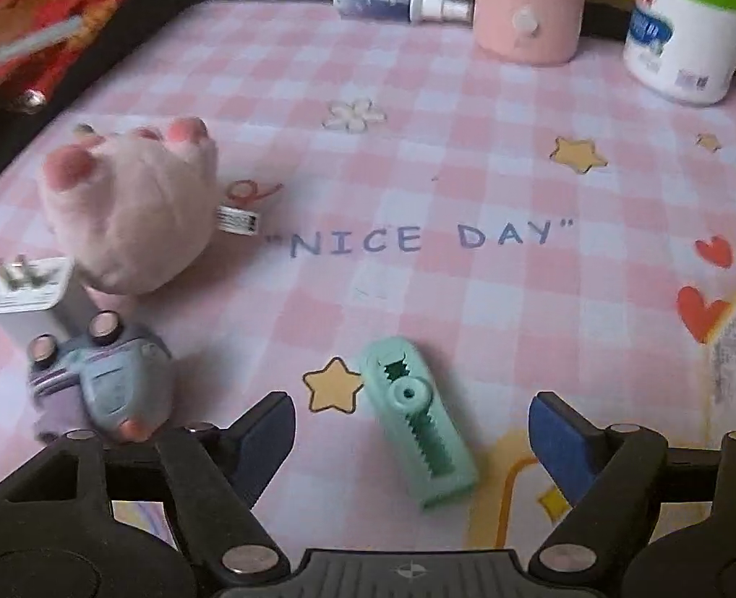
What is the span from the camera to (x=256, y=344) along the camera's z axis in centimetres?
23.5

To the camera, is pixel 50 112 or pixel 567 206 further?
pixel 50 112

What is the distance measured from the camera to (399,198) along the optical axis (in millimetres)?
286

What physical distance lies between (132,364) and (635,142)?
31.6 centimetres

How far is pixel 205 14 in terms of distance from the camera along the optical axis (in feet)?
1.538

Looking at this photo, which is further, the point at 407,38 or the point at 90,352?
the point at 407,38

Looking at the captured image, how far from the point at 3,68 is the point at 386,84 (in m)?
0.300

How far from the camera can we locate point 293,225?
0.278 metres

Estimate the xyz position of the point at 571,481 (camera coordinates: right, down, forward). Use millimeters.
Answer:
(42, 39, 104)

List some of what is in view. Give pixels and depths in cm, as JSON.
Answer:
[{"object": "untouched mint-green plastic clip", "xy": [418, 423], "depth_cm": 19.6}]

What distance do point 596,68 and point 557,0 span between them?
0.230 feet

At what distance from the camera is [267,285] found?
0.834 ft

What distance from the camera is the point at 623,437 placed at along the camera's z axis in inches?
3.66

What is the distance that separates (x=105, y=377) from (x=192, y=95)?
0.261 meters

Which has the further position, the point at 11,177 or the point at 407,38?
the point at 407,38

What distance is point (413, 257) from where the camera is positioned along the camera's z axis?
0.260 meters

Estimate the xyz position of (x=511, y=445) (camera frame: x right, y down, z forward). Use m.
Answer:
(0.055, 0.057, 0.200)

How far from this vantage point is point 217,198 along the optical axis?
24.1 cm
